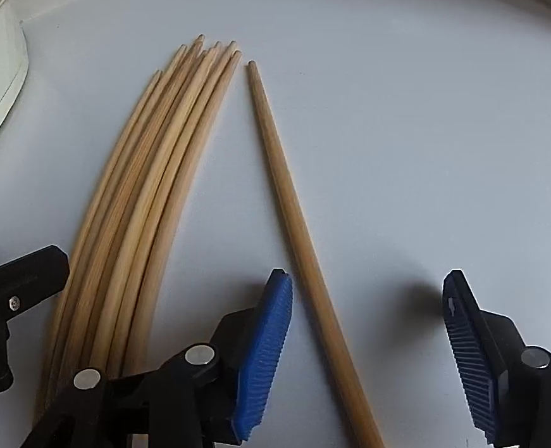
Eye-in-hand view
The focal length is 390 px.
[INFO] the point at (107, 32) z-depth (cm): 28.7
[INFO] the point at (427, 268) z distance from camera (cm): 12.7
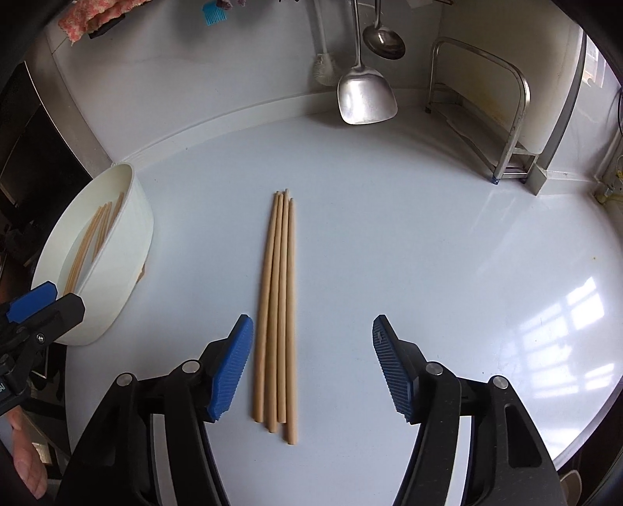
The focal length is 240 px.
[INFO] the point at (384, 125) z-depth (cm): 33.2
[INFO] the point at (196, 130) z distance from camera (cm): 36.1
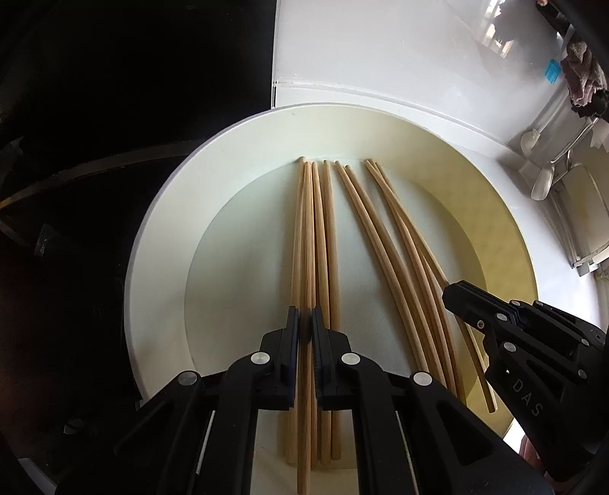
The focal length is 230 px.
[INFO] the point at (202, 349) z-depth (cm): 13.2
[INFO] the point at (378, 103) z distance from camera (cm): 25.7
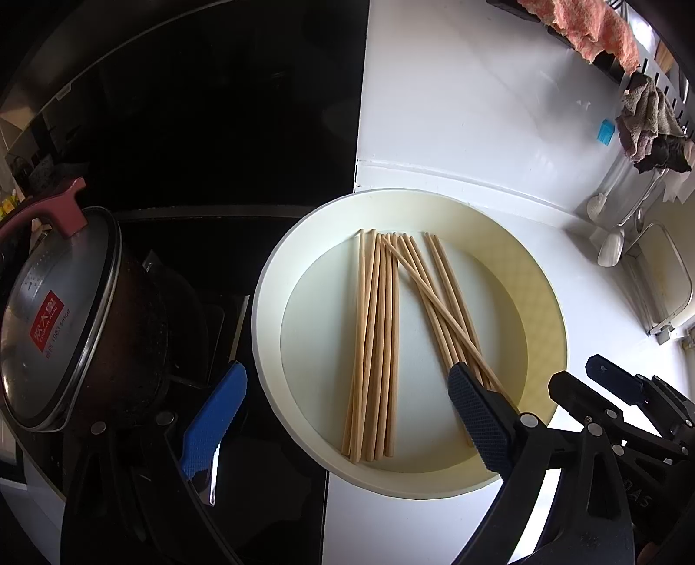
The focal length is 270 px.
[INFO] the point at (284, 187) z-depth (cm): 32.0
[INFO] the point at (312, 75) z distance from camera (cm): 19.6
